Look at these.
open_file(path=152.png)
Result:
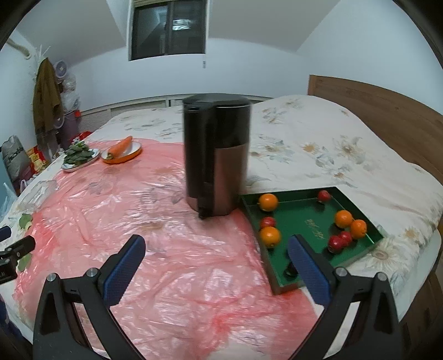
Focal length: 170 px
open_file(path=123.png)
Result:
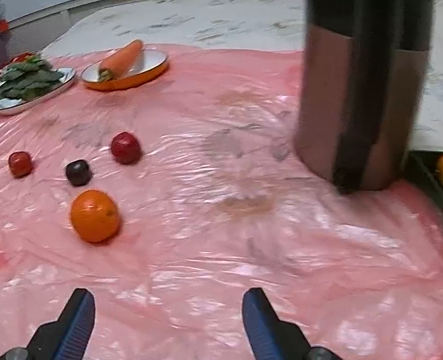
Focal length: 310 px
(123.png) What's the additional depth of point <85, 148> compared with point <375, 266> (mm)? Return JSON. {"result_mm": 151}
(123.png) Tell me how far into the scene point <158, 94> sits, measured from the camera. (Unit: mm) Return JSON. {"result_mm": 466}
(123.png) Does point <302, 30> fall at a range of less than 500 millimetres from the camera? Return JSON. {"result": false}
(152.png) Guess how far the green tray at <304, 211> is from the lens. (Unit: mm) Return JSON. {"result_mm": 363}
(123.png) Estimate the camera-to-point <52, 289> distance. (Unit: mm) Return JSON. {"result_mm": 201}
